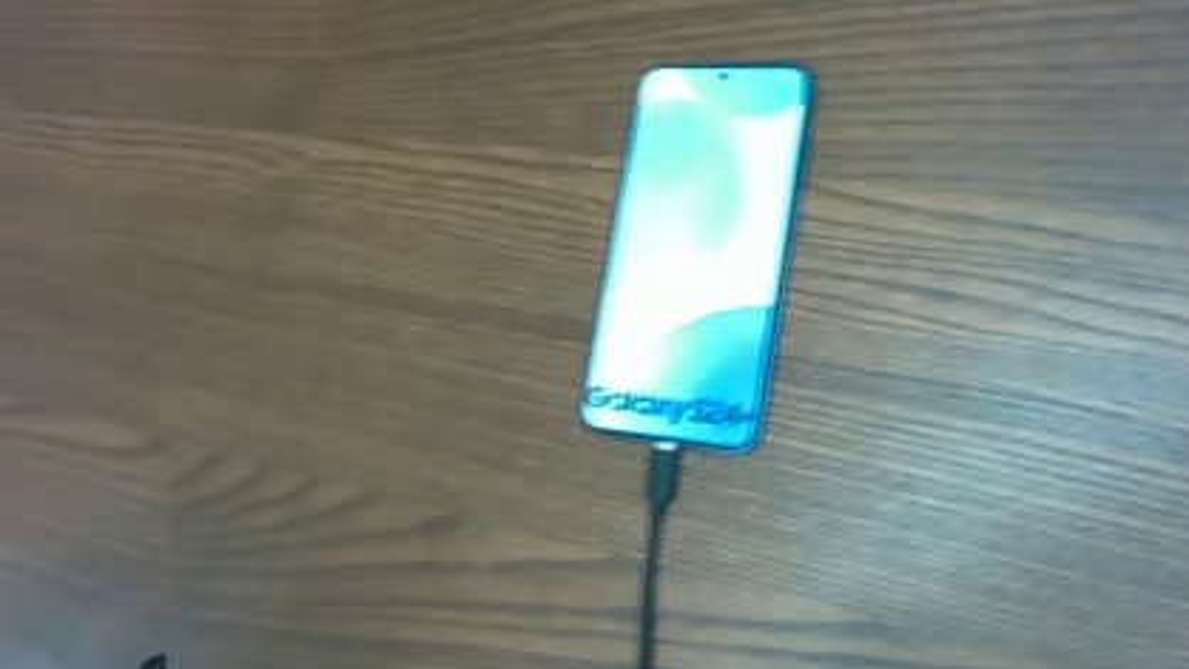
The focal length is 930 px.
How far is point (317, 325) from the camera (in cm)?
43.8
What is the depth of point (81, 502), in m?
0.468
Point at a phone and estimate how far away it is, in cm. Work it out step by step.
Pixel: (718, 149)
Edge pixels: (668, 440), (727, 63)
Span in pixels = √((727 − 668)² + (440 − 63)²) = 382 px
Physical span ≈ 15.8 cm
Distance from the camera = focal length × physical span ÷ span in pixels = 930 × 15.8 ÷ 382 = 38.5 cm
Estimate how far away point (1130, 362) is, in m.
0.322
